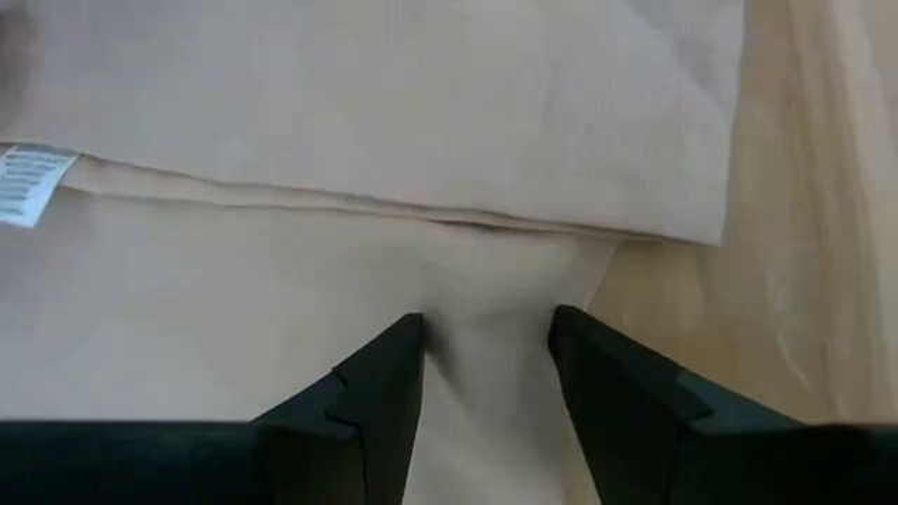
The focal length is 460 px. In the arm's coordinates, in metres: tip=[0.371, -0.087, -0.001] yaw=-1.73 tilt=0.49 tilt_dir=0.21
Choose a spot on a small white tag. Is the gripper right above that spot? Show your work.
Small white tag: pixel (23, 211)
Where the gripper would land: (494, 336)
Offset right in the picture ≈ -0.131 m
Offset up in the picture ≈ 0.035 m
Picture right, in the arm's axes = (cos(yaw), sin(yaw)) = (cos(-1.73), sin(-1.73)) = (-0.159, -0.987)
Picture up, in the arm's axes = (-sin(yaw), cos(yaw)) = (0.987, -0.159)
Move = offset right · picture right + offset up · picture up = -0.131 · (-0.159, -0.987) + 0.035 · (0.987, -0.159) = (0.055, 0.124) m
New position = tip + move = (0.371, -0.087) + (0.055, 0.124) = (0.426, 0.037) m
Length of the move = √(0.055² + 0.124²) = 0.136 m
Lined up (within 0.02 m)? 0.136 ≥ 0.02, so no
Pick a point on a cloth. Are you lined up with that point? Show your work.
Cloth: pixel (531, 110)
Where the gripper would land: (494, 336)
Offset right in the picture ≈ 0.009 m
Offset up in the picture ≈ 0.055 m
Picture right, in the arm's axes = (cos(yaw), sin(yaw)) = (cos(-1.73), sin(-1.73)) = (-0.159, -0.987)
Picture up, in the arm's axes = (-sin(yaw), cos(yaw)) = (0.987, -0.159)
Move = offset right · picture right + offset up · picture up = 0.009 · (-0.159, -0.987) + 0.055 · (0.987, -0.159) = (0.053, -0.018) m
New position = tip + move = (0.371, -0.087) + (0.053, -0.018) = (0.424, -0.105) m
Length of the move = √(0.053² + (-0.018)²) = 0.056 m
Lined up (within 0.02 m)? 0.056 ≥ 0.02, so no
